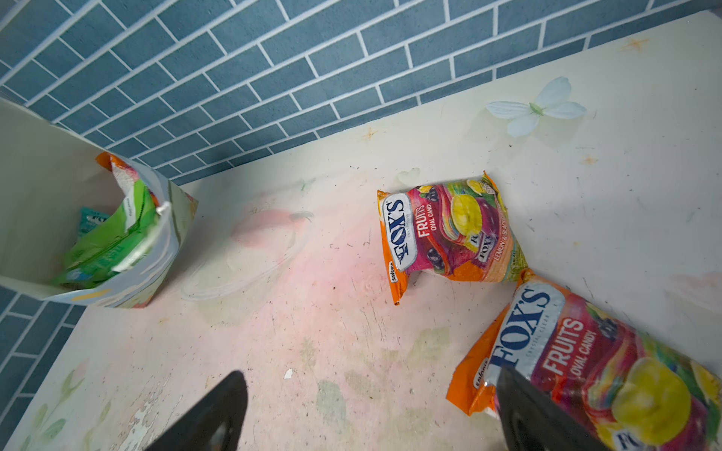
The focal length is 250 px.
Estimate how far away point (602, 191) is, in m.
0.27
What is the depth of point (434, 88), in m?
0.44
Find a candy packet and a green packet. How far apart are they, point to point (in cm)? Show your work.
Candy packet: pixel (447, 233), depth ≈ 25.4 cm
Green packet: pixel (109, 243), depth ≈ 36.2 cm
Gap across the image ≈ 44.9 cm
Depth gap = 36.2 - 25.4 = 10.8 cm
Straight-line distance = √(gap across the image² + depth gap²) = √(44.9² + 10.8²) = 46.2 cm
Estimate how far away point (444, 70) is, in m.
0.42
